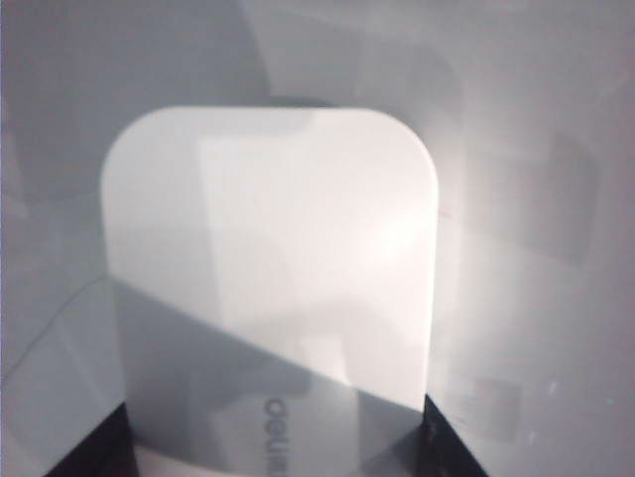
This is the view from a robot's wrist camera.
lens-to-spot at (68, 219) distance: 14 cm
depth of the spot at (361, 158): 8 cm
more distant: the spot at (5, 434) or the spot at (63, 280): the spot at (5, 434)
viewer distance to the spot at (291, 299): 9 cm
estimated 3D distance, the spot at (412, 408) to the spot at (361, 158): 5 cm
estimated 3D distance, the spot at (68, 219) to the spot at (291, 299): 10 cm
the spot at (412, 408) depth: 9 cm
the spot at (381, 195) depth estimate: 8 cm
